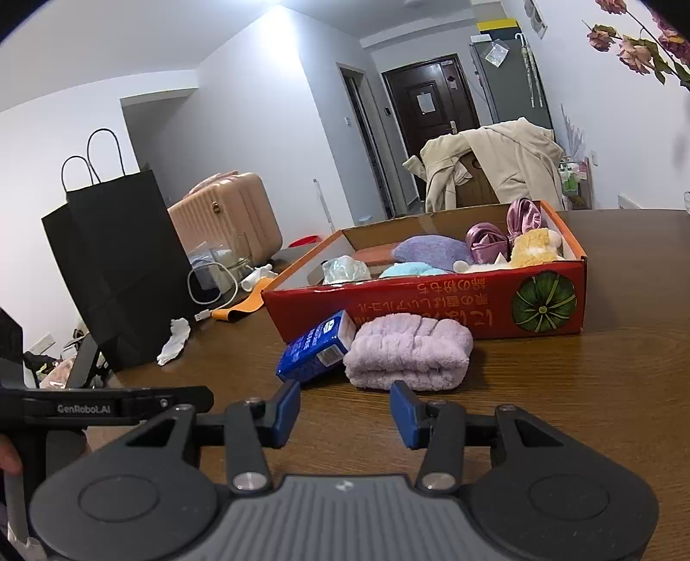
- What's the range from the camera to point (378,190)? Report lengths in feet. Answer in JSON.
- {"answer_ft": 11.6}
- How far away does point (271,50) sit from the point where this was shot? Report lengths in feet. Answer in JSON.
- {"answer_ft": 7.3}
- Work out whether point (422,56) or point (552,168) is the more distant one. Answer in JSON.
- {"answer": "point (422,56)"}
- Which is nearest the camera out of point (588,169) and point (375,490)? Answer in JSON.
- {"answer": "point (375,490)"}
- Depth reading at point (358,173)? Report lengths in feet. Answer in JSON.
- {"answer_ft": 10.2}
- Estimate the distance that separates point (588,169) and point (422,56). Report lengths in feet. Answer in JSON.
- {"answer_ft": 11.3}
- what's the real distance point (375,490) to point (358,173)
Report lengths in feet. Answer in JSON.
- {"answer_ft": 11.1}
